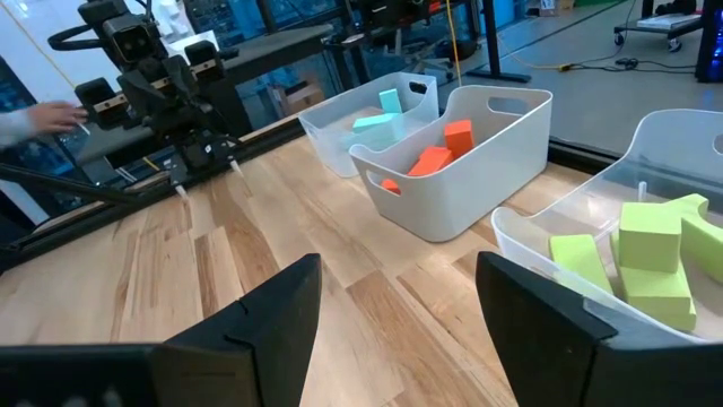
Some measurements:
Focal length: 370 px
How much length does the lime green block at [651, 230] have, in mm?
41 millimetres
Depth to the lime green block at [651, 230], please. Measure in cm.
21.6 centimetres
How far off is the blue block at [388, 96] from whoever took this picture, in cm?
61.5 centimetres
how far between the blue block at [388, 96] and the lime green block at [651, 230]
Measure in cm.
46.5 centimetres
